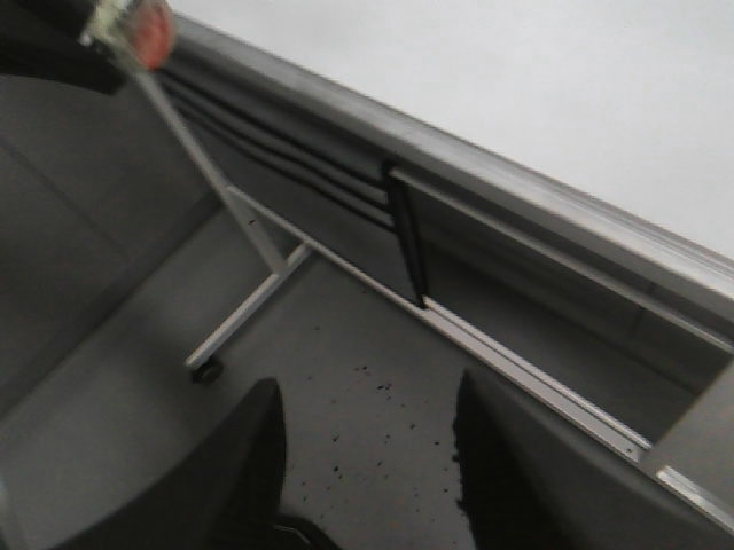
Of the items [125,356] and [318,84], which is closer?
[318,84]

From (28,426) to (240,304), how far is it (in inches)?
21.19

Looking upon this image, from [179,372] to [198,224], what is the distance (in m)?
0.381

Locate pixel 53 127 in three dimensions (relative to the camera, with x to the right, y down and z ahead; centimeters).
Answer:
(-57.7, -24.5, 102.7)

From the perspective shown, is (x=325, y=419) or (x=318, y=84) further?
(x=325, y=419)

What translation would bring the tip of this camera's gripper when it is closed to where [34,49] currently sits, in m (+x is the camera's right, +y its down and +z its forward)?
(-0.148, -0.125, 0.130)

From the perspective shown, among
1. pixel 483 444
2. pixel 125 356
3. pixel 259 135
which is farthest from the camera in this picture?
pixel 125 356

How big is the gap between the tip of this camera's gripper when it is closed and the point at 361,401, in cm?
105.4

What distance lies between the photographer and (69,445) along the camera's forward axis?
123.1cm

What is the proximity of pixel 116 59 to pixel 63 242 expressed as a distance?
3.512ft

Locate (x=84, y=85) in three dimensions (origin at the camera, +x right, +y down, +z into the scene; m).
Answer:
(-0.137, -0.085, 0.271)

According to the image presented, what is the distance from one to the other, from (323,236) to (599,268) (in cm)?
43.7

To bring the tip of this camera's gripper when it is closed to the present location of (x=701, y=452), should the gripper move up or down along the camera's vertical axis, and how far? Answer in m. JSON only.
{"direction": "down", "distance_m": 0.136}

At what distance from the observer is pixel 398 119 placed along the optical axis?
1.256 ft

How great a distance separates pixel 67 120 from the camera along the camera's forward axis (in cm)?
104.1

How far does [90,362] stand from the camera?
132.9cm

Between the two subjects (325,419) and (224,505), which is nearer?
(224,505)

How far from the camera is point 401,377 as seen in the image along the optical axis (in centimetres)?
114.9

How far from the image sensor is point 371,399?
1.140 m

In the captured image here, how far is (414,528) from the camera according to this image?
3.281ft

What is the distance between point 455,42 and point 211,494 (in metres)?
0.317

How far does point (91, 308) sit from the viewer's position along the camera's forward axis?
51.71 inches

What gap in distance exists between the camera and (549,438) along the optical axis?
87mm

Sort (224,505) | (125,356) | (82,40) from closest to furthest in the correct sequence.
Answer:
(224,505) → (82,40) → (125,356)

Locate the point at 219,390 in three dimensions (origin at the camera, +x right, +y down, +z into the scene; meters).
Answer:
(-0.331, 0.276, 1.224)

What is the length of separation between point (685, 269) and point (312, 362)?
38.83 inches

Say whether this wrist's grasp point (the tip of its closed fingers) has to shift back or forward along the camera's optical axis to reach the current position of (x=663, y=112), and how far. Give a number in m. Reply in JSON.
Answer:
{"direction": "forward", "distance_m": 0.157}
